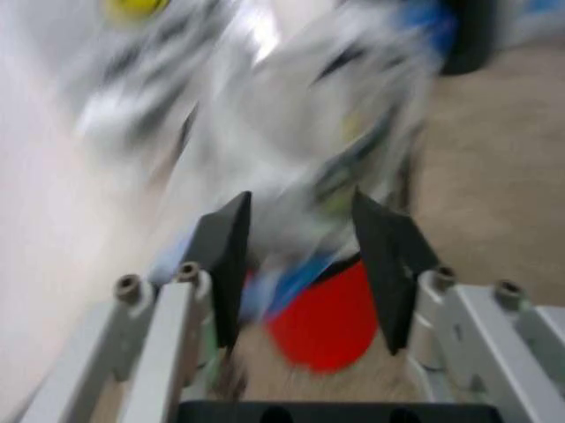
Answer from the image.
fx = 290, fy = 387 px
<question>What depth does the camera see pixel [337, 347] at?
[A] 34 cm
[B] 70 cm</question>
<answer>A</answer>
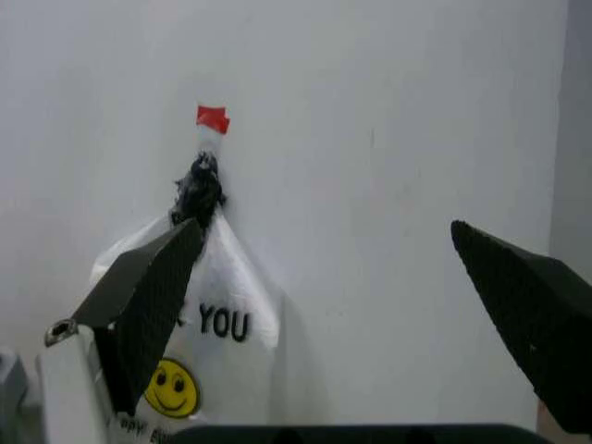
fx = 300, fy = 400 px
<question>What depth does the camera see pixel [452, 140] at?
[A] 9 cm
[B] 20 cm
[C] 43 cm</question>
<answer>C</answer>
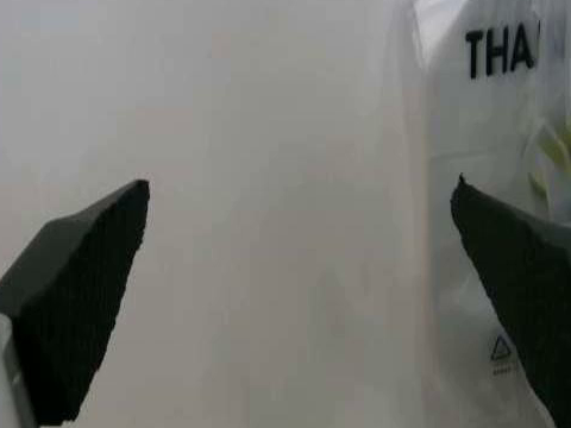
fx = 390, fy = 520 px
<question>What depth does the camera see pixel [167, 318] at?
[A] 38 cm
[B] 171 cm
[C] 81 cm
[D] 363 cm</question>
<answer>A</answer>
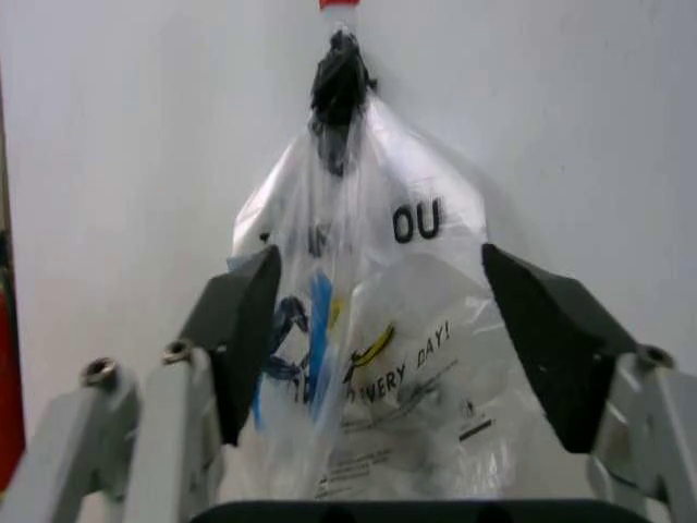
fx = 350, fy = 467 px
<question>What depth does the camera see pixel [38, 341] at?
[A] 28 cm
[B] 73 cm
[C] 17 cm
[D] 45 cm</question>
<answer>B</answer>
